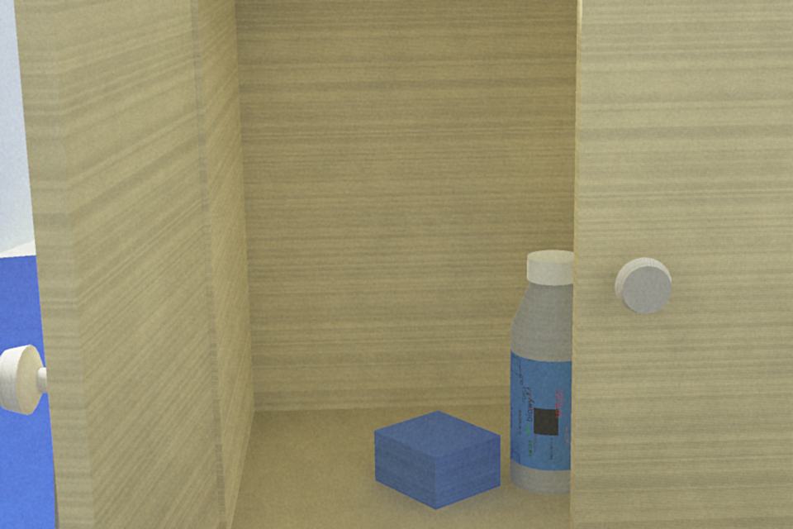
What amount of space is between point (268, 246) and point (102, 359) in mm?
369

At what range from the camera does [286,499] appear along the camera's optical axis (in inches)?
30.74

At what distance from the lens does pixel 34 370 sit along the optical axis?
535mm

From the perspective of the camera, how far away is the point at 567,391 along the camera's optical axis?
765mm

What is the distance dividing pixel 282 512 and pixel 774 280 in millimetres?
299

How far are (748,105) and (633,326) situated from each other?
0.404 ft

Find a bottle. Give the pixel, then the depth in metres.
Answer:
(543,376), 0.763 metres

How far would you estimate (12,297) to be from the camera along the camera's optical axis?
4658 mm

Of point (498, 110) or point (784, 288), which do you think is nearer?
point (784, 288)

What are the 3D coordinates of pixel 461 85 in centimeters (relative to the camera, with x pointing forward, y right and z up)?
(87.0, 4.2, 11.5)

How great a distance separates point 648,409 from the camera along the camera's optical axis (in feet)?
2.288

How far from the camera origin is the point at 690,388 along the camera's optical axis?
0.695 meters

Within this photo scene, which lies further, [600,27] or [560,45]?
[560,45]

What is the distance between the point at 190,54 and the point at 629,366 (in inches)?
10.61

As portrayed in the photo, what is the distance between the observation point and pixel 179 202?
2.089ft

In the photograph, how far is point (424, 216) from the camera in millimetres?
891

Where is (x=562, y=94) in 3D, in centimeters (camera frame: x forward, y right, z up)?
(87.4, 10.7, 11.0)

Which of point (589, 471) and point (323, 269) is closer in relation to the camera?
point (589, 471)
